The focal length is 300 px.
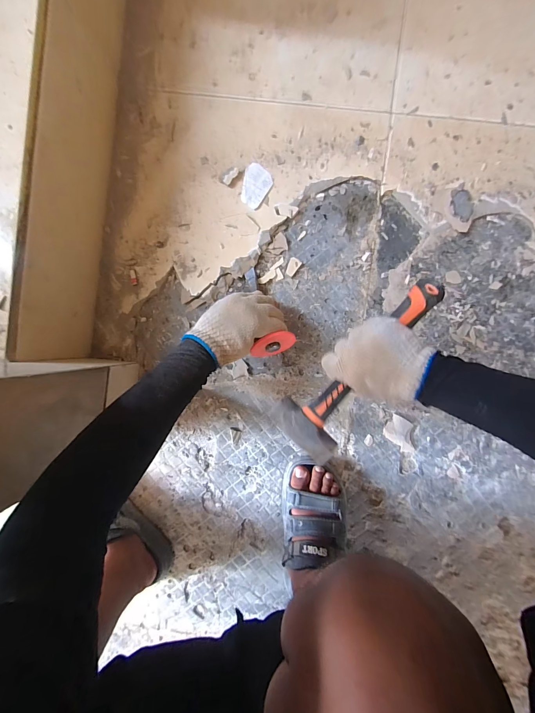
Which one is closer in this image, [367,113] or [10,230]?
[10,230]

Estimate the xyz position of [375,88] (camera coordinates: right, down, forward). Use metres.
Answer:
(0.192, -0.476, 0.535)

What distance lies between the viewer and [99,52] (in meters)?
0.48

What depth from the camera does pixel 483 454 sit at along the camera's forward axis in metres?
0.55

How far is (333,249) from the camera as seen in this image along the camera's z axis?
1.811 ft

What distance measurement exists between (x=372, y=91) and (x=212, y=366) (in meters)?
0.56

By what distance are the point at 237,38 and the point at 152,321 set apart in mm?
536

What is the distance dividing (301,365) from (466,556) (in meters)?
0.46

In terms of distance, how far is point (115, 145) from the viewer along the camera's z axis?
540mm

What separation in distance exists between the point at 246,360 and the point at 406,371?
0.935 ft

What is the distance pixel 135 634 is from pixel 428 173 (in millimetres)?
1011

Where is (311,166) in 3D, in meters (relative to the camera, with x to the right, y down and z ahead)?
(0.080, -0.341, 0.540)

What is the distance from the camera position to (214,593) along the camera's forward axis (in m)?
0.57

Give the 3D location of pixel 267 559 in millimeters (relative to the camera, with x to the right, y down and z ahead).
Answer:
(0, 381, 566)

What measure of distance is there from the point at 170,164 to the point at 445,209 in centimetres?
49.5

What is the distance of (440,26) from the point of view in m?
0.53

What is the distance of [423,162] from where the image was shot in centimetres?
53.3

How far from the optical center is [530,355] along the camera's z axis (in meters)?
0.54

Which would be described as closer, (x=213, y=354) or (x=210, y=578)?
(x=213, y=354)

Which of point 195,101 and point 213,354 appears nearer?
point 213,354

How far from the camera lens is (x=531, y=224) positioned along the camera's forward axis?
532mm
